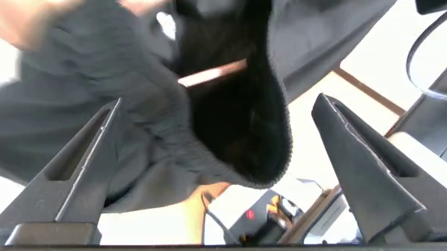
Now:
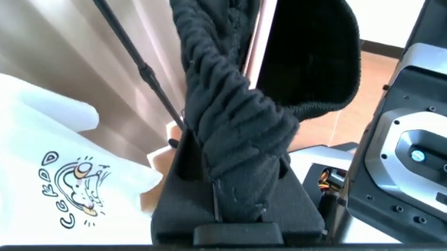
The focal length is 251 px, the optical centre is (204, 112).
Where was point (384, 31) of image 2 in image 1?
[383, 86]
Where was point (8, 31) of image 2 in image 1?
out of view
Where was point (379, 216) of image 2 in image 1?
out of view
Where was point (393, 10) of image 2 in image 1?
[399, 70]
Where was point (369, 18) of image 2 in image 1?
[374, 68]
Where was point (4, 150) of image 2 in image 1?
out of view
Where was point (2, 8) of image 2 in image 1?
out of view
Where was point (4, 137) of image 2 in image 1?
out of view
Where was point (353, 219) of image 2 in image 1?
out of view
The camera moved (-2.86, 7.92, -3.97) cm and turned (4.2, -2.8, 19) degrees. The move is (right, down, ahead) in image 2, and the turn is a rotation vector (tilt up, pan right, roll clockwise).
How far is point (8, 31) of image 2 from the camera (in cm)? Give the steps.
In image 1: out of view, so can't triangulate
Depth ≈ 51.0 cm
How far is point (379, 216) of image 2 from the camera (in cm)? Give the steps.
In image 1: out of view, so can't triangulate
Depth ≈ 35.2 cm
